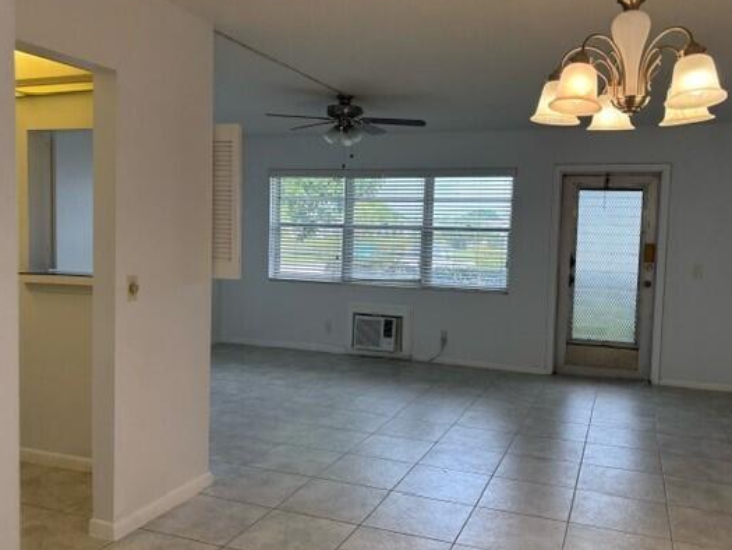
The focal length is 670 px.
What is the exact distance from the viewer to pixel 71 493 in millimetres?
3358

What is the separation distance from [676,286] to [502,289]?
1543 mm

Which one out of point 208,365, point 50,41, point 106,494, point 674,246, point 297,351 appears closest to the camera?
point 50,41

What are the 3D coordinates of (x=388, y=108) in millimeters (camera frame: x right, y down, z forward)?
(178, -1324, 5328)

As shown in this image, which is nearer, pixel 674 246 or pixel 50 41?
pixel 50 41

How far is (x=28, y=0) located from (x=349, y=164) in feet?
15.6

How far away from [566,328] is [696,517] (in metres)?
3.23

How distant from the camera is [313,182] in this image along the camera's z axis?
7.16 metres

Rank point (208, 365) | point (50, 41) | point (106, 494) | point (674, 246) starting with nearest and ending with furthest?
point (50, 41) < point (106, 494) < point (208, 365) < point (674, 246)

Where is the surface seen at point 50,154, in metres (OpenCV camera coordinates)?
(-1.77, -0.68, 3.79)

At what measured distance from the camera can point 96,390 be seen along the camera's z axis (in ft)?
9.38

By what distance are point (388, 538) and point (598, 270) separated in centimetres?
407

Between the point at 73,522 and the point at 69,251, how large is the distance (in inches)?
59.8

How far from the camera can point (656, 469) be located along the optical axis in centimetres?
384

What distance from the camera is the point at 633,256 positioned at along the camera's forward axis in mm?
6106

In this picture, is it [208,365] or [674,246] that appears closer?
[208,365]

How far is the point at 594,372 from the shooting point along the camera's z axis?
6310 millimetres

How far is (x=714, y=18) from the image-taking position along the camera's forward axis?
9.77 feet

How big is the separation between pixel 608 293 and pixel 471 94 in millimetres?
2566

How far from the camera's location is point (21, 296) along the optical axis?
148 inches

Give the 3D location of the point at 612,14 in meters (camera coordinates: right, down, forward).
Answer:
(1.09, -1.15, 2.96)

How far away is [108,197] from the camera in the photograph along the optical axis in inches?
109

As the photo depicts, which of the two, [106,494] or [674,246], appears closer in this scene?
[106,494]
